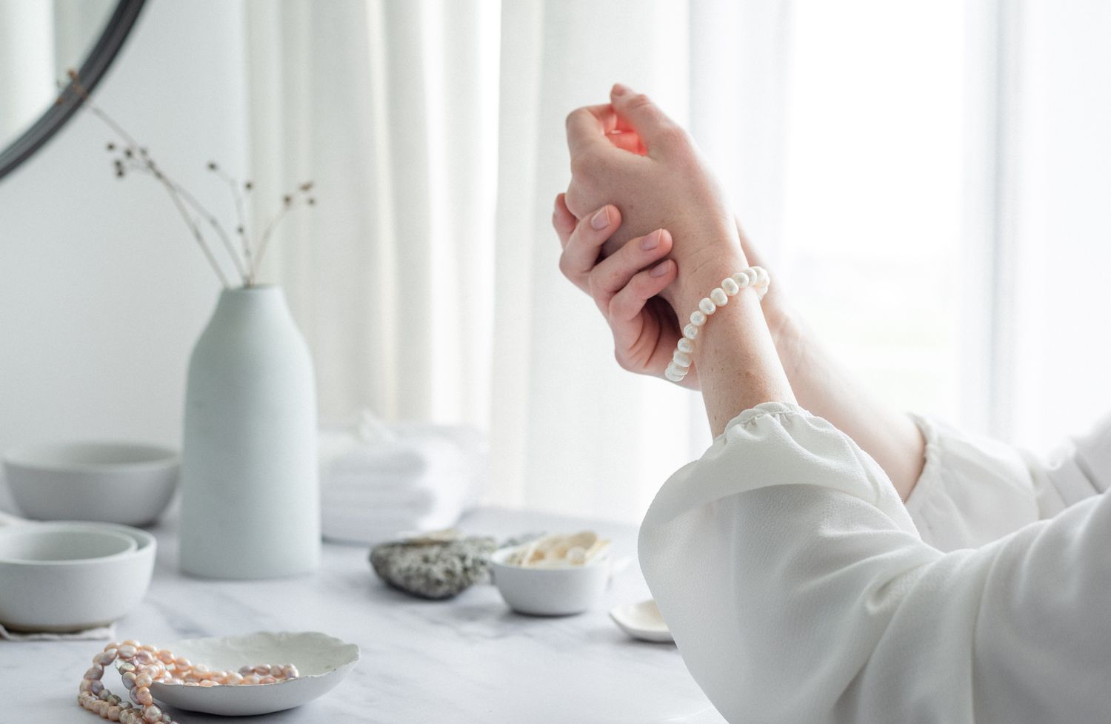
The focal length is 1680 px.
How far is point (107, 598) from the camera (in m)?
1.062
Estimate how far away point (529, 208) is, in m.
1.596
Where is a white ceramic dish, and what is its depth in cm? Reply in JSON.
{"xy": [257, 651], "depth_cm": 101.9}
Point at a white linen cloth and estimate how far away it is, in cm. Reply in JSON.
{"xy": [398, 479], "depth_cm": 132.9}
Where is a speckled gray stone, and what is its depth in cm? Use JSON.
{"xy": [432, 565], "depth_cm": 115.7}
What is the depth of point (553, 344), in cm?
156.1
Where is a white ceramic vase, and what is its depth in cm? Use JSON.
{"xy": [250, 444], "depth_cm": 119.0}
